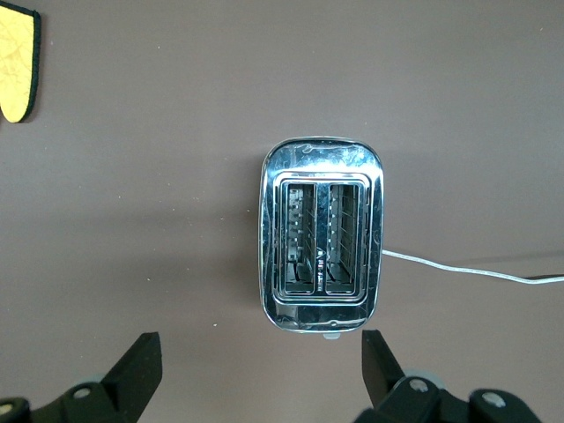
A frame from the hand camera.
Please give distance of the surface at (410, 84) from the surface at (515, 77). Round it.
18 cm.
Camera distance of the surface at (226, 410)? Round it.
64 cm.
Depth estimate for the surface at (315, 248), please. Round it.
43 cm.
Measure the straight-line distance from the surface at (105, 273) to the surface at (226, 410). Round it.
34 cm.
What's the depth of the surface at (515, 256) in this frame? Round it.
62 cm.
